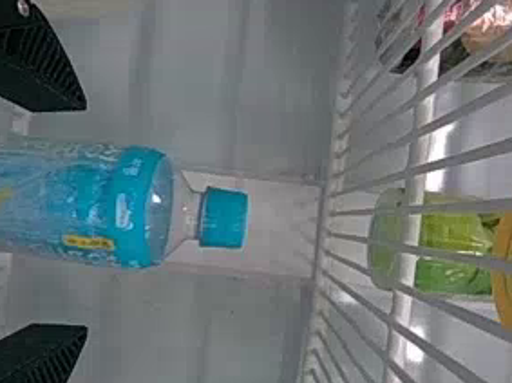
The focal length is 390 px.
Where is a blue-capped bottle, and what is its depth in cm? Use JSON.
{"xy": [91, 203], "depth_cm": 17.7}
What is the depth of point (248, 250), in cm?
35.1
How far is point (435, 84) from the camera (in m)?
0.166
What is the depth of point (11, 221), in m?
0.183
